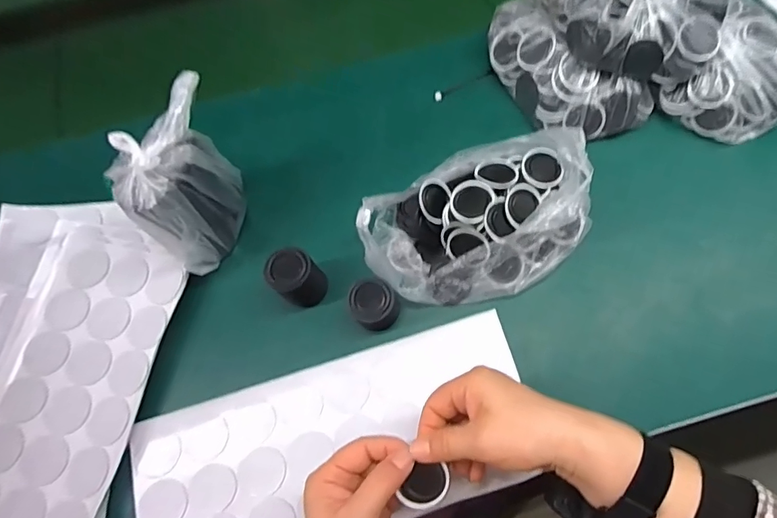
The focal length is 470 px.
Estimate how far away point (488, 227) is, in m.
0.377
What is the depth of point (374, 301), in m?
0.394
